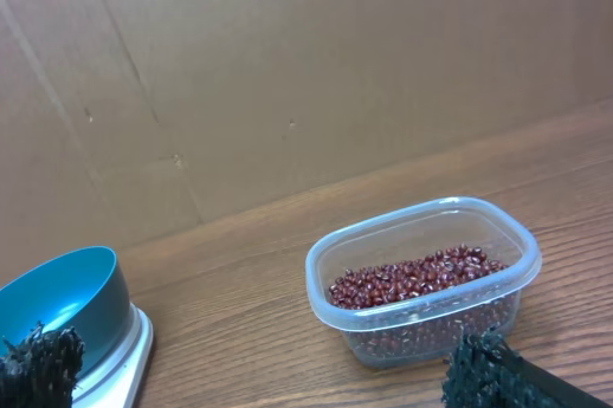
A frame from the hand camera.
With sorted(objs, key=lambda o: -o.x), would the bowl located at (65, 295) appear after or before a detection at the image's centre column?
after
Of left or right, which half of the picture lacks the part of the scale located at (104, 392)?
right
